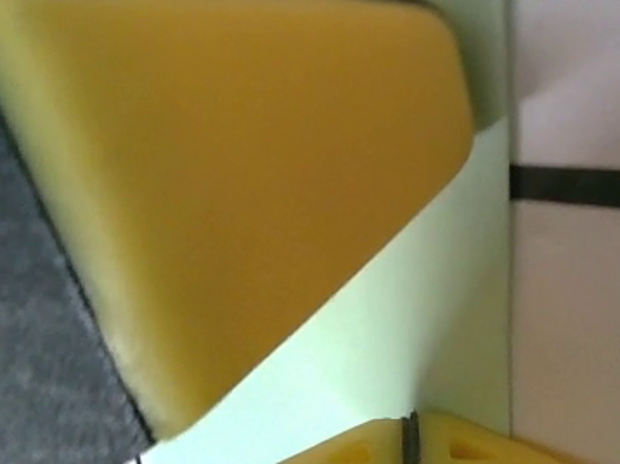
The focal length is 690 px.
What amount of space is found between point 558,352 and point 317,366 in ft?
0.153

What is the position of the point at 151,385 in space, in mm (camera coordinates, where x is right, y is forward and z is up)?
(-11, 52, -11)

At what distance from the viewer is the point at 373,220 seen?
0.201 ft

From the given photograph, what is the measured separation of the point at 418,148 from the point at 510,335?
1.07 inches

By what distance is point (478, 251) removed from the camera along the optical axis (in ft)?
0.253

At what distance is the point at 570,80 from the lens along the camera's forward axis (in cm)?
6.2

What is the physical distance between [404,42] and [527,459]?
0.157 feet

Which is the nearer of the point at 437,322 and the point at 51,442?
the point at 51,442

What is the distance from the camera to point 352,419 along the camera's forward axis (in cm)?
10.8

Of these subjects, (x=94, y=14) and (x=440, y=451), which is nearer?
(x=94, y=14)

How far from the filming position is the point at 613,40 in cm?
5.7

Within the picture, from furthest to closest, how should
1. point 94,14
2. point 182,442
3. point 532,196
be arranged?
1. point 182,442
2. point 532,196
3. point 94,14

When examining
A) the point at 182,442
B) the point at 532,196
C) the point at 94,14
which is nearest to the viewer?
the point at 94,14

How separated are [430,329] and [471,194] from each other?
2.1 centimetres

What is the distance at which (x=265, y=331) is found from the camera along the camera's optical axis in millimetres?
56

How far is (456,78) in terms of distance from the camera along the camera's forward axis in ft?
0.215

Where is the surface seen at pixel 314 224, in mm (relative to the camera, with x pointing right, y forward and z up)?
(0, 57, 1)

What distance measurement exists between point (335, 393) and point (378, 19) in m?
0.067

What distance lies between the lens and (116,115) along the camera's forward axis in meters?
0.046

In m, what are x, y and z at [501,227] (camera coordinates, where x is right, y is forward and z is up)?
(0.021, 0.074, 0.000)

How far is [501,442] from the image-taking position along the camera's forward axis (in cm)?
8.0

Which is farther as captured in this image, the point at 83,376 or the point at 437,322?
the point at 437,322
